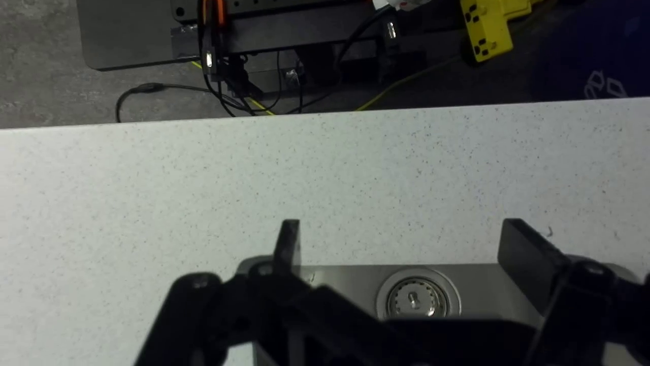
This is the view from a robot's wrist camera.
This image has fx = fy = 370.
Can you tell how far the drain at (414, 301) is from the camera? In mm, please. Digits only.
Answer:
370
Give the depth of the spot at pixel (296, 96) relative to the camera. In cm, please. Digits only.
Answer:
121.3
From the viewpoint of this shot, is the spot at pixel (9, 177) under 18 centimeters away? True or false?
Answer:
false
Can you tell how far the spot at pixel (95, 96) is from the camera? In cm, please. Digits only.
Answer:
130.2
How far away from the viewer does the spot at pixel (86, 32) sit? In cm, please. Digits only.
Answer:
51.9
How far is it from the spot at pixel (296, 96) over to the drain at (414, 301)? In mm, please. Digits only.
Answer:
951
